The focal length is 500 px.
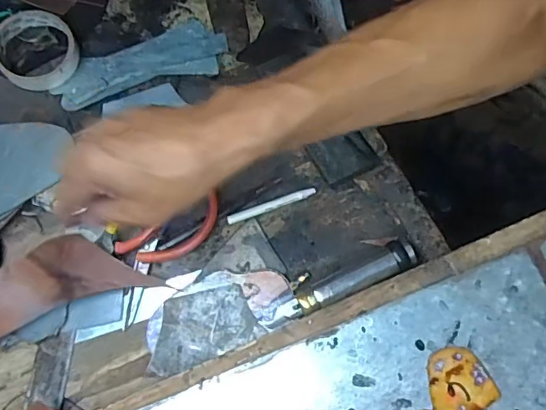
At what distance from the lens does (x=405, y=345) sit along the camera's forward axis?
0.396 meters

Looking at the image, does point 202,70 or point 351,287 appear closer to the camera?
point 351,287

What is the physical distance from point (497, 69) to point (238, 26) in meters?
0.330

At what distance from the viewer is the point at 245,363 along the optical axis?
0.404 meters

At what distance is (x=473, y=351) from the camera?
1.280 feet

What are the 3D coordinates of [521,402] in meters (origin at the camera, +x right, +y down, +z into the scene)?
(0.186, 0.148, 0.376)

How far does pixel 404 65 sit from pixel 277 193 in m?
0.199

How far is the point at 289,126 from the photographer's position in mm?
307

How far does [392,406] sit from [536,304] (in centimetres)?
13.9

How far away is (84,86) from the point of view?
1.822 feet

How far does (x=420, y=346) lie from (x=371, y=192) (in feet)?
0.490

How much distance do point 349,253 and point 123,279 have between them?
0.204 meters

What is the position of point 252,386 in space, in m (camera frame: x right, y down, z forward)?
(-0.016, 0.144, 0.397)

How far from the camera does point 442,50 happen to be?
31.5 centimetres

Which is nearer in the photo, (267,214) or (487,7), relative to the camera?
(487,7)

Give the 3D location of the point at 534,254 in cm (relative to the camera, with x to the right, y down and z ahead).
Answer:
(21.0, 4.0, 40.3)

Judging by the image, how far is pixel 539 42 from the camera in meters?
0.317

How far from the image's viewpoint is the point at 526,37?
31.2 cm

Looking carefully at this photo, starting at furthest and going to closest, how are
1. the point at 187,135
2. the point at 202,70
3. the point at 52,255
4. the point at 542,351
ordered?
the point at 202,70, the point at 52,255, the point at 542,351, the point at 187,135

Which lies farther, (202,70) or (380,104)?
(202,70)

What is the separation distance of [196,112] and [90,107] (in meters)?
0.284

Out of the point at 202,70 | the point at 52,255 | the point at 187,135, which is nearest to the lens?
the point at 187,135

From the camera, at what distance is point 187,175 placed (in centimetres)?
30.3
